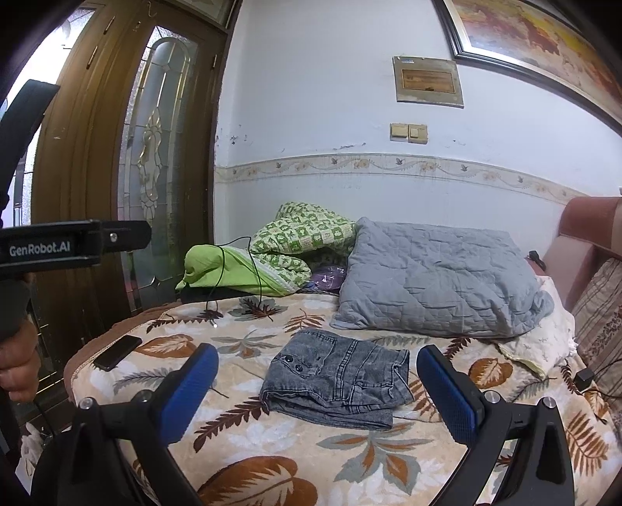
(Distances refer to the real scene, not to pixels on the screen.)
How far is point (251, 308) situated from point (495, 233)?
848mm

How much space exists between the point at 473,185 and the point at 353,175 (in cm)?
56.6

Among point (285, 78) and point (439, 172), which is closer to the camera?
point (439, 172)

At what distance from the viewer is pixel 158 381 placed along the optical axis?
1.152 feet

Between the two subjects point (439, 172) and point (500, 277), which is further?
point (439, 172)

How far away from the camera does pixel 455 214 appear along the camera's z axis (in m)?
0.901

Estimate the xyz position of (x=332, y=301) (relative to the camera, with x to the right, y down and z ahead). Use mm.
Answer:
(57, 92, 785)

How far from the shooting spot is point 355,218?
3.536 ft

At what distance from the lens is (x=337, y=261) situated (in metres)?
0.937

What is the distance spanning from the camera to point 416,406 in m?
0.352

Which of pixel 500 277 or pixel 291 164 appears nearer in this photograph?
pixel 500 277

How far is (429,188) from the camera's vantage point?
919mm

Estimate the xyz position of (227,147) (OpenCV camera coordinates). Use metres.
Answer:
(-0.535, -0.767, 1.233)

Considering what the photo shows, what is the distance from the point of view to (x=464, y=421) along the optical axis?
0.061 m

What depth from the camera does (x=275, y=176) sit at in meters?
1.177

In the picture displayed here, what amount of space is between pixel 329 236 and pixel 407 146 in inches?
22.98

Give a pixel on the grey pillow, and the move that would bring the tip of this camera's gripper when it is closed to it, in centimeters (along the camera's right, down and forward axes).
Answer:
(439, 280), offset (34.0, -1.8, 46.1)

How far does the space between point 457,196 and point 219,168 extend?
127.4 centimetres
